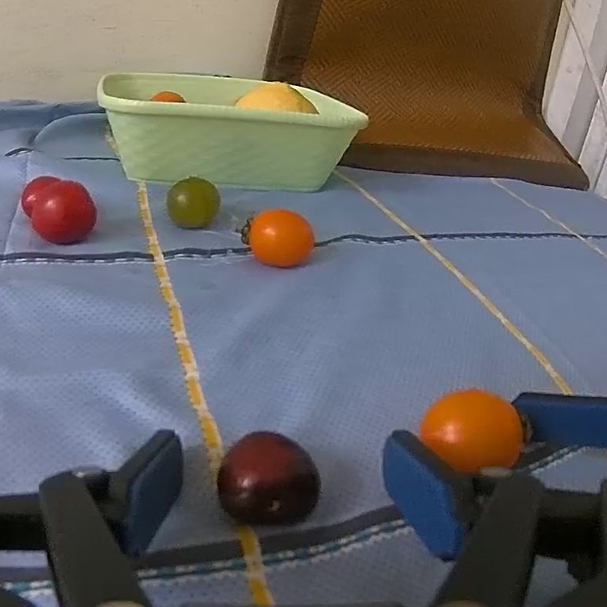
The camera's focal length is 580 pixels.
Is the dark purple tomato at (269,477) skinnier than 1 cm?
no
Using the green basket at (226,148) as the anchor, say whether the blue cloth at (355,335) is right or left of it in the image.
right
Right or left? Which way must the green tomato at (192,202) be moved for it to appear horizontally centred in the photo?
right
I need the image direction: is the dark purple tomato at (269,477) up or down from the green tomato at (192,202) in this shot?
down
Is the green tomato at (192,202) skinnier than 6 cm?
yes
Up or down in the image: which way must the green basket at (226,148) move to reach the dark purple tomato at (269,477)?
down
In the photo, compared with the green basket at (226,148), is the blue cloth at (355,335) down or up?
down
